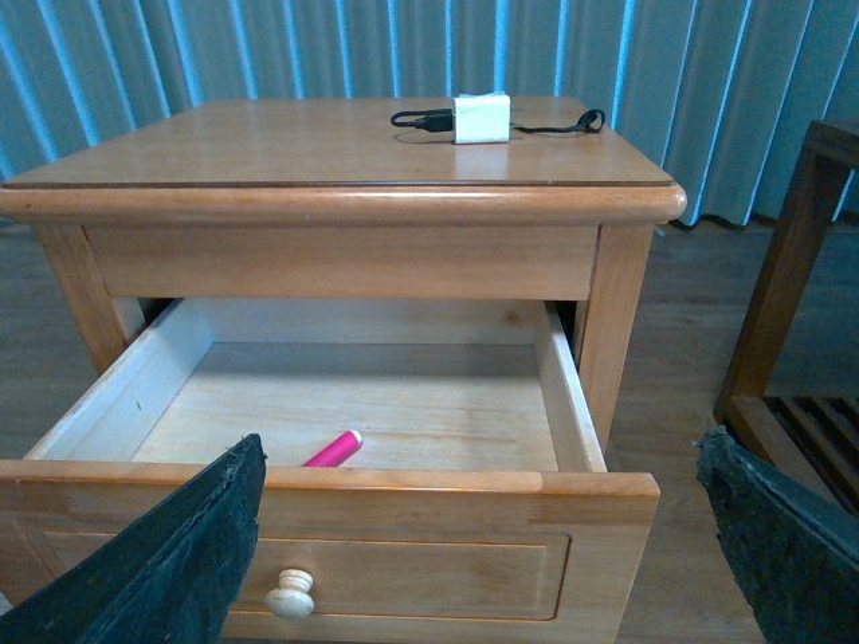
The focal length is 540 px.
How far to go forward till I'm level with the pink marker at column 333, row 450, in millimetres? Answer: 230 millimetres
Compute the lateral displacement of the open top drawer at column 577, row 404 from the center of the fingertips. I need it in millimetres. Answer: right 90 millimetres
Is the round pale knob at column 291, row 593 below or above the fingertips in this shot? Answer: below
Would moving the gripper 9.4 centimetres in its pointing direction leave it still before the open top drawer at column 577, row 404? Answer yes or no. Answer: yes
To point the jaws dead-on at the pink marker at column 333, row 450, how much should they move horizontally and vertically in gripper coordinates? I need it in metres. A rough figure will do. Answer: left 0.08 metres and down 0.21 metres
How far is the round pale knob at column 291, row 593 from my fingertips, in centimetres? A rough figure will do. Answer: 23 centimetres
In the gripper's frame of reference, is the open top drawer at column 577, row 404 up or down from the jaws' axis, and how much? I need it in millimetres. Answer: down 154 millimetres
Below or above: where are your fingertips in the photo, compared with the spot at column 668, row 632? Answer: above
